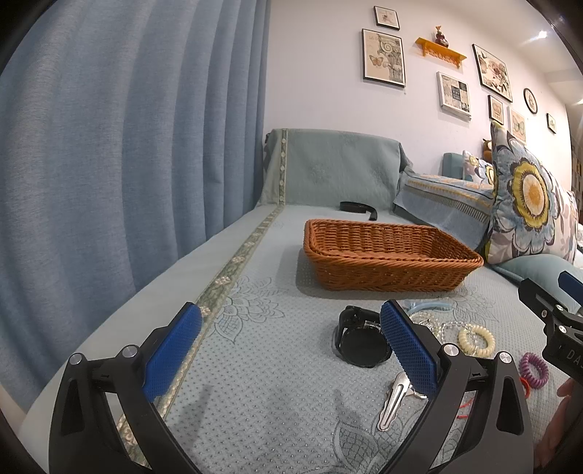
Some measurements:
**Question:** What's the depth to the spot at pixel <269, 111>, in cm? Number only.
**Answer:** 126.9

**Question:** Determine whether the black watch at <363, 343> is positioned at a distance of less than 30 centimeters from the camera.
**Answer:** yes

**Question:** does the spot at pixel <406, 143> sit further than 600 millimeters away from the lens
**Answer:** yes

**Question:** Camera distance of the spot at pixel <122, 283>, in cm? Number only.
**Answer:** 33.5

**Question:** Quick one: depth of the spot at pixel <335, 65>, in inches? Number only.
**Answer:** 44.6

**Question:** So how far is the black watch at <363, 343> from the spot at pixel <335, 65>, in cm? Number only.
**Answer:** 159.8

